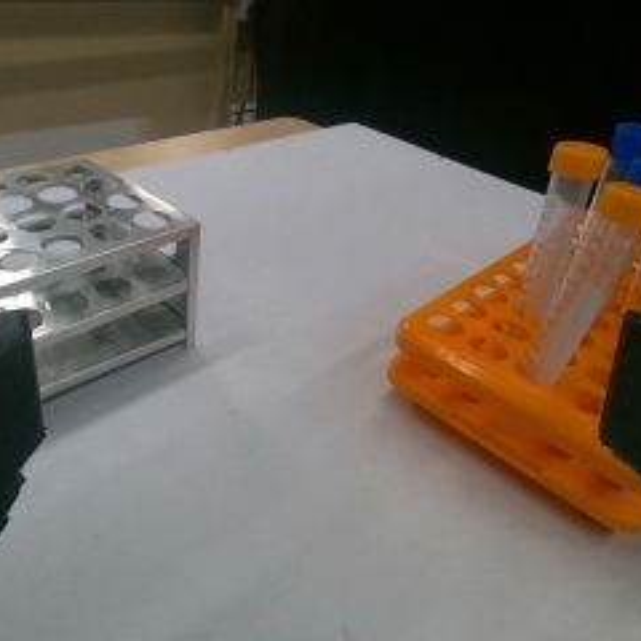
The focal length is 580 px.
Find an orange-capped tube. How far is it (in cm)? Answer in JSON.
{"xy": [578, 158], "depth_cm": 23.8}
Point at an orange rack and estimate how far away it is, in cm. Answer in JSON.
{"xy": [466, 335], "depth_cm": 26.5}
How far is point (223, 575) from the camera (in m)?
0.212
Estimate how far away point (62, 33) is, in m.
1.545
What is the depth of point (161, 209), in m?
0.285
